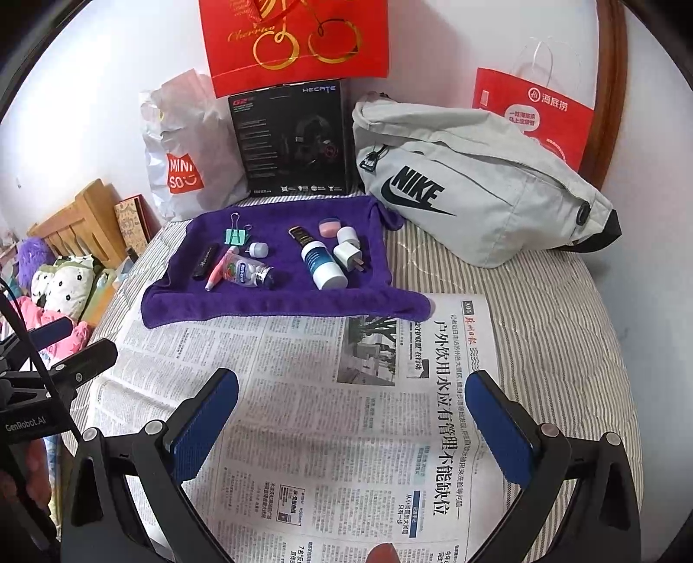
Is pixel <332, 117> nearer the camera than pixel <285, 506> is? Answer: Nope
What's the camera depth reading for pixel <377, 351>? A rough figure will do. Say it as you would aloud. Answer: Twenty-nine centimetres
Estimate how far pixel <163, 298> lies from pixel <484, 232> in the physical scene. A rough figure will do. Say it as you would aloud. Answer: Forty-four centimetres
